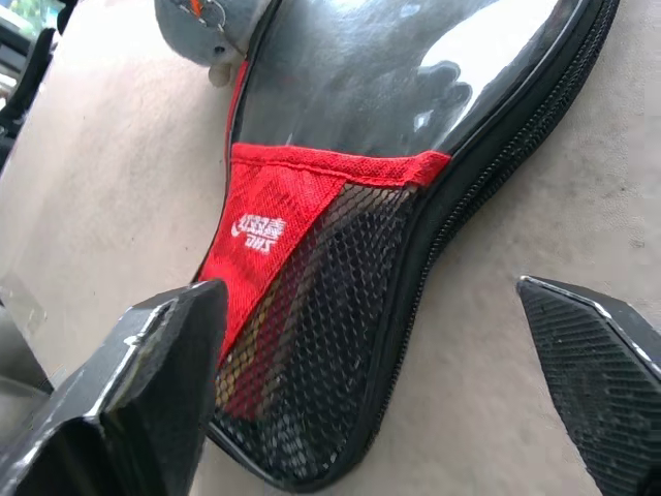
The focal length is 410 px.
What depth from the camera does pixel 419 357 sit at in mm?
127

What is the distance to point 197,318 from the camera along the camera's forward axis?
78mm

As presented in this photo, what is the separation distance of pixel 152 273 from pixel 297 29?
0.515 feet

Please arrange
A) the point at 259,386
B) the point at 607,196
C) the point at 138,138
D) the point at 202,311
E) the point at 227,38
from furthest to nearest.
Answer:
the point at 138,138, the point at 227,38, the point at 259,386, the point at 607,196, the point at 202,311

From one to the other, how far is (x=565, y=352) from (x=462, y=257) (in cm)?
5.1

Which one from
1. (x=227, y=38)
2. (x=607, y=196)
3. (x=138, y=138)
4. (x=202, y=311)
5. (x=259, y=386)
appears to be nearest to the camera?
(x=202, y=311)

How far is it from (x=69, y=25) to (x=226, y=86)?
0.450 meters

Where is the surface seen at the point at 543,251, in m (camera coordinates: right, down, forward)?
(0.063, 0.001, 0.116)

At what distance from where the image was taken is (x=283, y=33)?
0.203 metres

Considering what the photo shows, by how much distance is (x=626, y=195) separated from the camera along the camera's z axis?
108 millimetres

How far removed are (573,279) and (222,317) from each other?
0.307 ft

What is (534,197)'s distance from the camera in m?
0.122

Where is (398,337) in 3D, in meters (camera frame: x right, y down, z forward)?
(0.024, 0.029, 0.131)

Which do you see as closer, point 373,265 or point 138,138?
point 373,265

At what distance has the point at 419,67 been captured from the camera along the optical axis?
14.2 cm

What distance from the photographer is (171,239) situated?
23.8 centimetres

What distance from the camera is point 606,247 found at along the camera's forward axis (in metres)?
0.108

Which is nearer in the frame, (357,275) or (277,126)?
(357,275)

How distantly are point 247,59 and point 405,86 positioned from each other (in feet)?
0.369

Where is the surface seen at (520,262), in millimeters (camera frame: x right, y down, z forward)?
(57, 4, 119)

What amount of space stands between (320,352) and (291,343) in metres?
0.012

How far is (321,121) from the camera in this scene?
166mm

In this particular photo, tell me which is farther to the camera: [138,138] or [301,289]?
[138,138]
